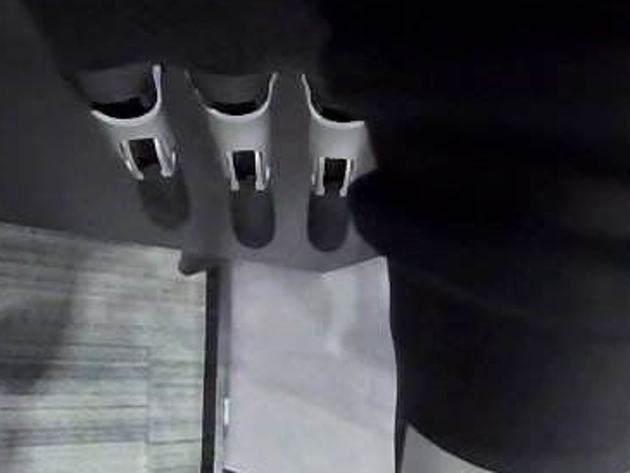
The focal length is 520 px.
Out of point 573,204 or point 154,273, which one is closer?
point 573,204

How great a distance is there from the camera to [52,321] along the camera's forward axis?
0.603 m

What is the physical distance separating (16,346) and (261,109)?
1.884 feet

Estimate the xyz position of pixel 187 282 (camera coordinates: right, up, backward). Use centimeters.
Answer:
(-17.0, -6.4, -70.5)

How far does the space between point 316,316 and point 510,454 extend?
1.481 feet

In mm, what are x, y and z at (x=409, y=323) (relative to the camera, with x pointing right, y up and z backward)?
(12, -11, -61)

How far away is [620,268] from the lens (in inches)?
1.74

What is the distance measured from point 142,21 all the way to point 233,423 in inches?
24.11

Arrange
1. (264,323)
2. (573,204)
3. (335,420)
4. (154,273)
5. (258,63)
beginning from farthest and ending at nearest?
1. (154,273)
2. (264,323)
3. (335,420)
4. (258,63)
5. (573,204)

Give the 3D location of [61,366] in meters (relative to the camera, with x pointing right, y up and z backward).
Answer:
(-0.289, -0.150, -0.597)

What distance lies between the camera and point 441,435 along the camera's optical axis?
6.0cm

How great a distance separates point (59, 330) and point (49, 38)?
607 millimetres

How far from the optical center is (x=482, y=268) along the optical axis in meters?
0.051

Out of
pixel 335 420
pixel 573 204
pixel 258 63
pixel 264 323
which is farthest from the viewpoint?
pixel 264 323

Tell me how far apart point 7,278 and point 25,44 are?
47.1 centimetres

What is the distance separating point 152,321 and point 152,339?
2.2 cm

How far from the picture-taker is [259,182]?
15.1 cm

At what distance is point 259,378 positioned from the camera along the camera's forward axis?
58.4 centimetres

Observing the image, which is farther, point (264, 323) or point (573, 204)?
point (264, 323)

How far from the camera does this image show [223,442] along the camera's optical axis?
0.632 metres

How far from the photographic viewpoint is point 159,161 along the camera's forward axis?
0.472ft

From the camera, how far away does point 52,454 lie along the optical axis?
57.0 cm
